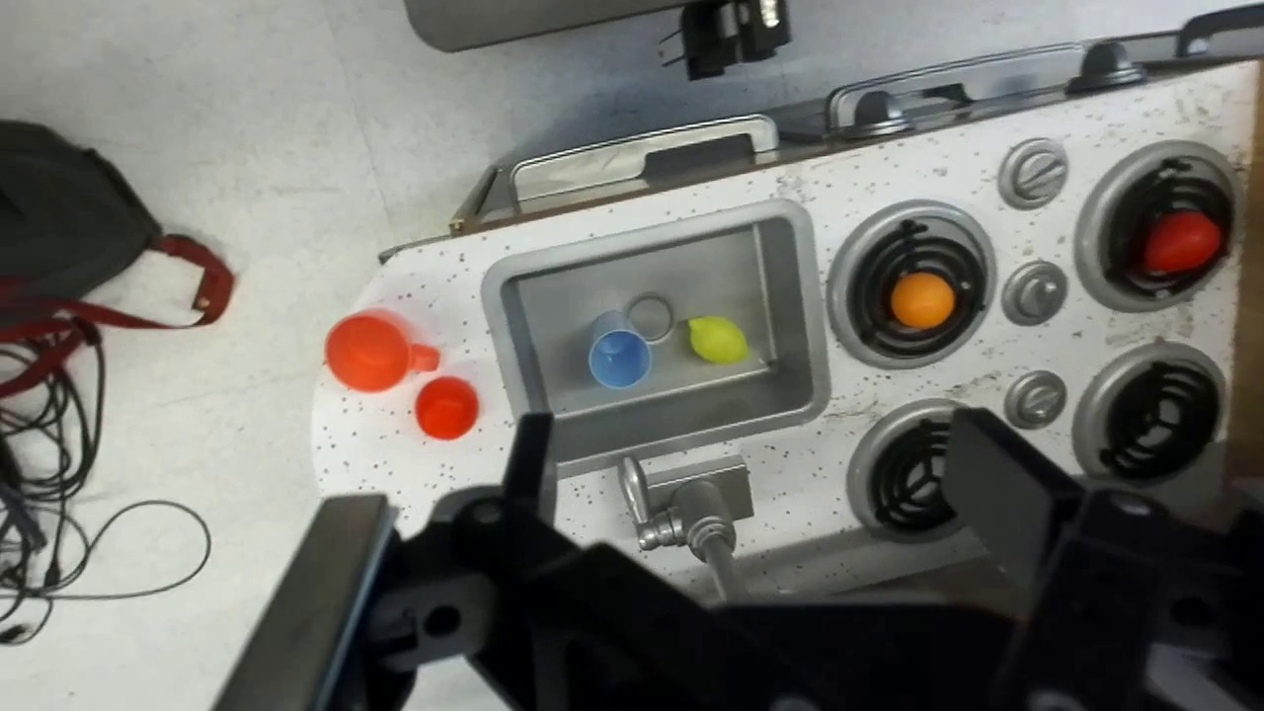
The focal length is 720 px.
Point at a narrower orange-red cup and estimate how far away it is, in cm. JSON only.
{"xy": [446, 408], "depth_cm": 52.7}
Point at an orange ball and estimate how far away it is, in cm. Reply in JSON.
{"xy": [923, 300], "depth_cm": 51.5}
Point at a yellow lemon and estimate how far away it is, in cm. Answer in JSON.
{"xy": [717, 340], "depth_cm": 59.3}
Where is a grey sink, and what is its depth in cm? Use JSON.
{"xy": [813, 297], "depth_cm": 55.1}
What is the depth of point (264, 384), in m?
1.09
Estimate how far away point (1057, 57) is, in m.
0.61
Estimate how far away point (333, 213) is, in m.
1.02
